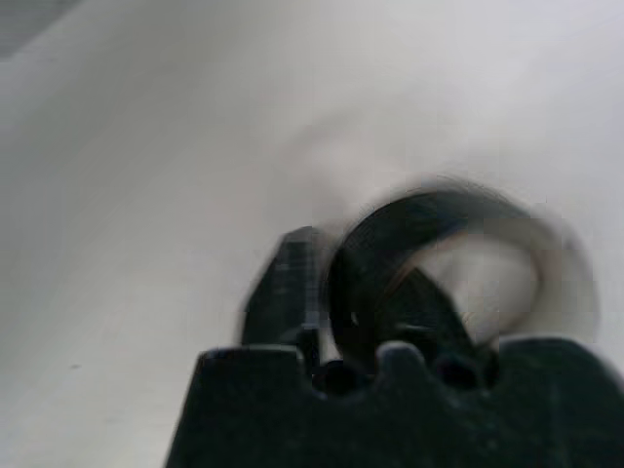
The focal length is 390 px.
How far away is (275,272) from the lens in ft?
0.274

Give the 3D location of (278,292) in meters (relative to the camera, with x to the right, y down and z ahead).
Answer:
(-0.006, 0.012, 0.077)

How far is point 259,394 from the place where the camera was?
0.053m

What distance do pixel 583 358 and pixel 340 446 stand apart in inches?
1.55

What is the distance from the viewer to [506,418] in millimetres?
50

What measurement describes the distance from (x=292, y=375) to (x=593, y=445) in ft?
0.125

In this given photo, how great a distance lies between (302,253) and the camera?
0.087m

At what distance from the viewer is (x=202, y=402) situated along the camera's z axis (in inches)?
2.05

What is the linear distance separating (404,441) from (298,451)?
0.013 m

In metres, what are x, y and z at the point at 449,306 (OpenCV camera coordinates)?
(0.026, 0.014, 0.072)

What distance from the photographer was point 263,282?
0.081 meters

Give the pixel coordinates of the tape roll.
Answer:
(459, 263)

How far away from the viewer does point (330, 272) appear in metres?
0.093

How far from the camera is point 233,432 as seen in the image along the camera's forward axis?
1.91 inches
